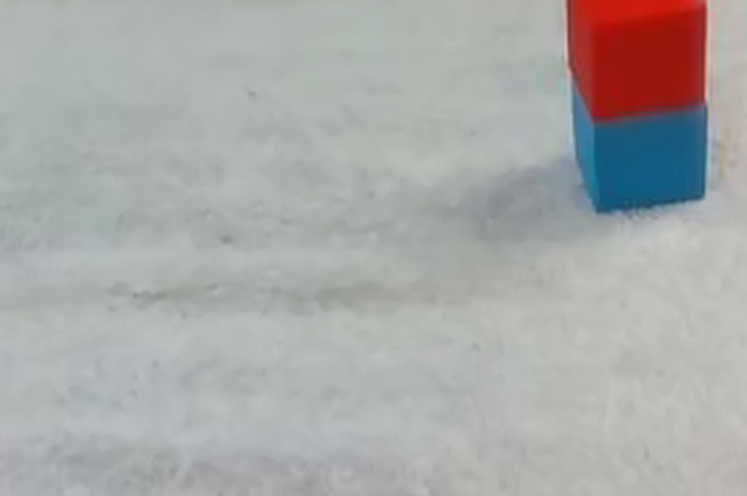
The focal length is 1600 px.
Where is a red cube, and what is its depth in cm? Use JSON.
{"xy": [634, 11], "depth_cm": 52.6}
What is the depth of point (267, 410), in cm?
50.9
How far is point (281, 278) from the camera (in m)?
0.560
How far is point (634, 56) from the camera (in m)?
0.532
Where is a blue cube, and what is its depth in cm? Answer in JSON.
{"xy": [640, 159], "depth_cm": 55.6}
